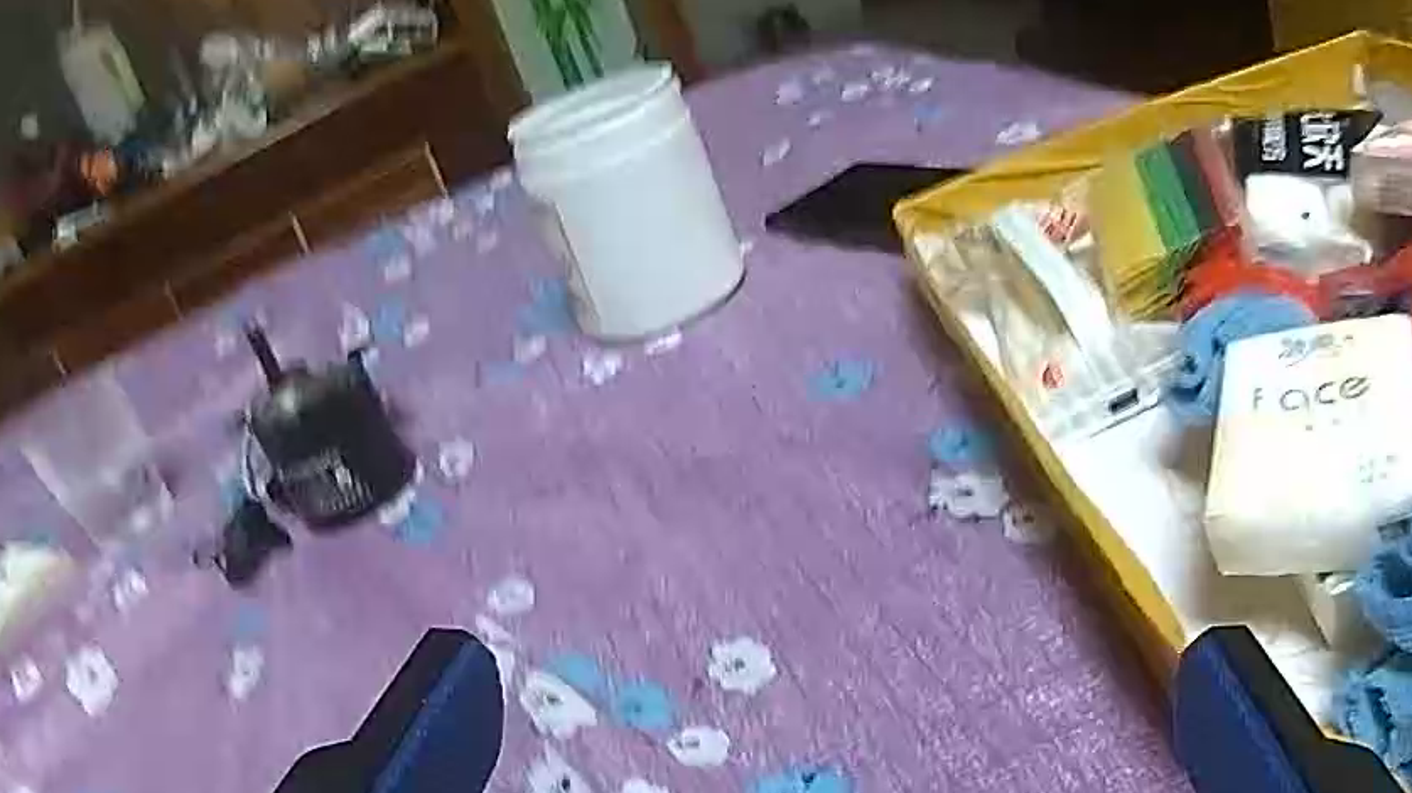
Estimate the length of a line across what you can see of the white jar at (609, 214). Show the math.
True span ≈ 7.8 cm
Opposite edges: (553, 237), (714, 173)
Span in the image = √((714 - 553)² + (237 - 173)²) = 173 px
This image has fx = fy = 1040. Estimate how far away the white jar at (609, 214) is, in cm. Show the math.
Distance from the camera = focal length × true span / span in the image = 1040 × 7.8 / 173 = 46.9 cm
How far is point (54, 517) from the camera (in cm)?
50.5
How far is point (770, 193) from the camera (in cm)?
59.1
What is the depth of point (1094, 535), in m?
0.211
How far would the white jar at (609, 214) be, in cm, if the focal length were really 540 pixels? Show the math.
Distance from the camera = focal length × true span / span in the image = 540 × 7.8 / 173 = 24.3 cm
